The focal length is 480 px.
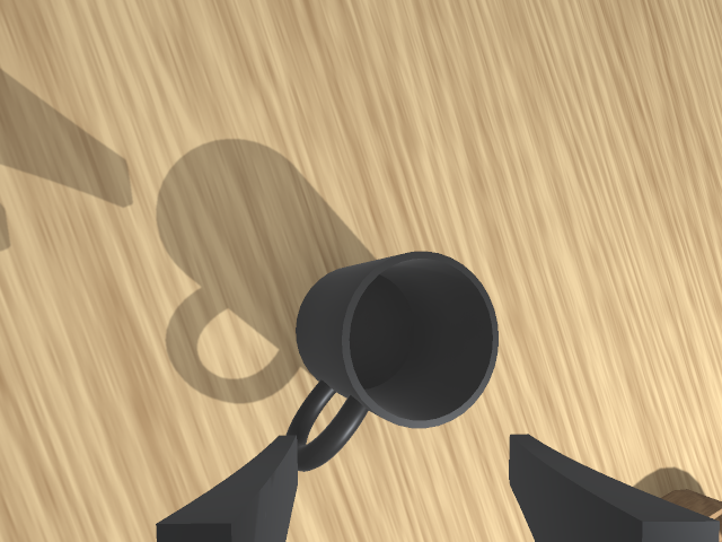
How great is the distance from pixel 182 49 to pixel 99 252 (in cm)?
10.8

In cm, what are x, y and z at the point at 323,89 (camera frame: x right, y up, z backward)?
(-2.1, 10.0, -26.5)

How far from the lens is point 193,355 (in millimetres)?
233

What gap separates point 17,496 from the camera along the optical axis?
204mm

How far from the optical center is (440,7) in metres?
0.30

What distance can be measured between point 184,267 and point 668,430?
13.38 inches

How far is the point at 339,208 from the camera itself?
264 millimetres

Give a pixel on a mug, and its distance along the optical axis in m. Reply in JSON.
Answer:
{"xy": [395, 347], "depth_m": 0.266}

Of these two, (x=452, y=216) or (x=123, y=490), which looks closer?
(x=123, y=490)

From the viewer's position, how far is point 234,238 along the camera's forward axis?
24.3cm

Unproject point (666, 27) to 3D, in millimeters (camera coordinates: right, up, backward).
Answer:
(232, 185, -366)

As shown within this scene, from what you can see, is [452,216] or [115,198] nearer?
[115,198]

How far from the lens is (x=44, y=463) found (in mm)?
209

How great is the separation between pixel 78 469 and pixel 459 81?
0.947 feet

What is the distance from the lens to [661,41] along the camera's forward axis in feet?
1.19

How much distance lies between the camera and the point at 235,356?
0.785 ft

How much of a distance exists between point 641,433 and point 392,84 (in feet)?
0.93

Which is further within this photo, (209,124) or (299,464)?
(209,124)
